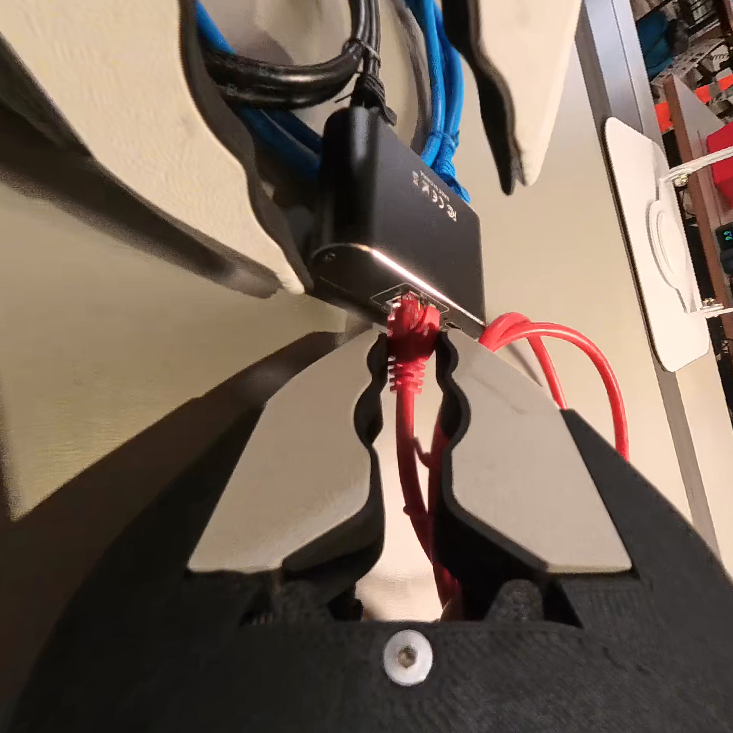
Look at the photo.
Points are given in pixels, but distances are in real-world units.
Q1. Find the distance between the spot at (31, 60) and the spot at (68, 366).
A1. ~6.3 centimetres

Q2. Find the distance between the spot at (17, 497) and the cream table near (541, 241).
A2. ~25.5 centimetres

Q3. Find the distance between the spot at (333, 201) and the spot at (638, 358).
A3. ~29.1 centimetres

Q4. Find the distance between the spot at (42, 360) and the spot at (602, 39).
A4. ~50.1 centimetres

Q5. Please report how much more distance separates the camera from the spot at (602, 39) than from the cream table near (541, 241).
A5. ~12.4 centimetres

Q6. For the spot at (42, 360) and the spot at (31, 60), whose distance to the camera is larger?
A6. the spot at (42, 360)

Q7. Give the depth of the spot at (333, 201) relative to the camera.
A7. ~12.2 centimetres

